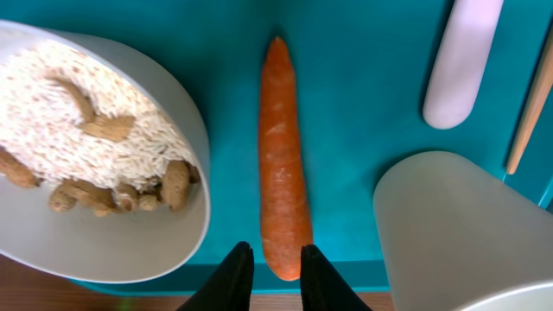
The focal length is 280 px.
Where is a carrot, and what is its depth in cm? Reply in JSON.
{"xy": [287, 231], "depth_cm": 14.7}
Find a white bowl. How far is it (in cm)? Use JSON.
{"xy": [119, 249], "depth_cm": 14.8}
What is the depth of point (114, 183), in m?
0.143
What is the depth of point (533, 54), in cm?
12.1
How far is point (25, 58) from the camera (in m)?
0.114
